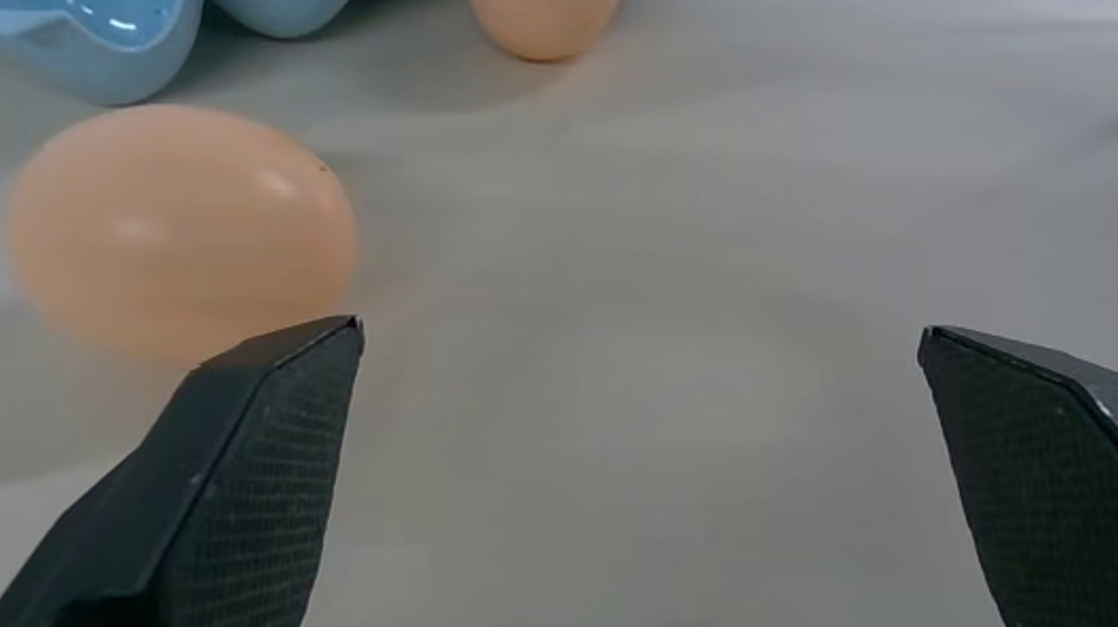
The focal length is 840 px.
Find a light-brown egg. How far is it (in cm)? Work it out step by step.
Pixel: (178, 231)
Edges: (165, 360), (197, 109)
Size in pixels = sqrt((197 - 165)^2 + (360 - 109)^2) = 253 px
True size: about 3.8 cm
Depth = focal length * true size / size in pixels = 840 * 3.8 / 253 = 12.6 cm
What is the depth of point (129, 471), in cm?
6.4
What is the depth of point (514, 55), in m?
0.221
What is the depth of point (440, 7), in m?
0.237
